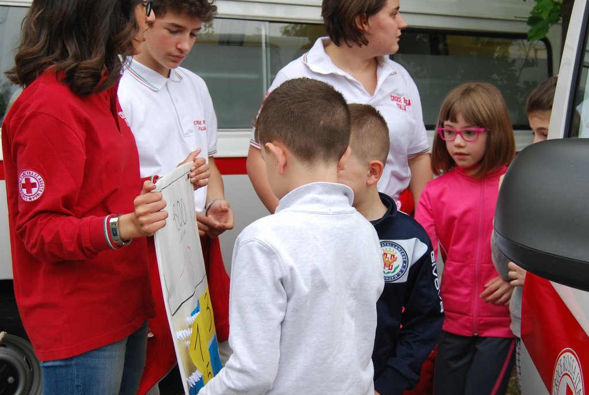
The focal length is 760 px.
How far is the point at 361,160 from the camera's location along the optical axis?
7.49ft

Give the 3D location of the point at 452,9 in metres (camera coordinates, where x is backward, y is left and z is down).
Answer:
(-4.49, -0.94, -1.12)

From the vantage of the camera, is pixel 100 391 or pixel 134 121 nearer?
pixel 100 391

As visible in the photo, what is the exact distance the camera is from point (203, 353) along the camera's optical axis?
2.24 metres

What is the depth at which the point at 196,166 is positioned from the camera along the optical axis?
2.45 m

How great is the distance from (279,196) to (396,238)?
585mm

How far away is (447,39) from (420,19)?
28 cm

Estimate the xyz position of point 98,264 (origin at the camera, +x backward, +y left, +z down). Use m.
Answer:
(-2.06, 0.53, 0.18)

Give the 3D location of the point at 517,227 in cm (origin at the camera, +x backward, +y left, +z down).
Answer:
(-124, -37, 5)

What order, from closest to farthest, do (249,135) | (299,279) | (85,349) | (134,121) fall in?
(299,279)
(85,349)
(134,121)
(249,135)

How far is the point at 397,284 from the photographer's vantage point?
2350 millimetres

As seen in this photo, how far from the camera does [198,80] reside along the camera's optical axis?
311cm

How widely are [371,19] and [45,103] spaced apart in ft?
4.86

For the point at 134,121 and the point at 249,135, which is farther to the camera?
the point at 249,135

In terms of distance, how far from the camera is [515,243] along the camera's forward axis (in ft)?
4.08

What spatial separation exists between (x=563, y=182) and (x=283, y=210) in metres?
0.76

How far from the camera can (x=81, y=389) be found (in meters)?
2.03

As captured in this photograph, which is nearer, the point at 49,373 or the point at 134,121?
the point at 49,373

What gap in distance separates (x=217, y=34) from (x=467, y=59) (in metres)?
1.66

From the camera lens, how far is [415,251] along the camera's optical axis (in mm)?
2368

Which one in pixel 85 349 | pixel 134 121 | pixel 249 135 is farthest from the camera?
pixel 249 135

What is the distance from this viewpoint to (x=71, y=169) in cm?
191

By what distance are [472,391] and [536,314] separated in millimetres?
867
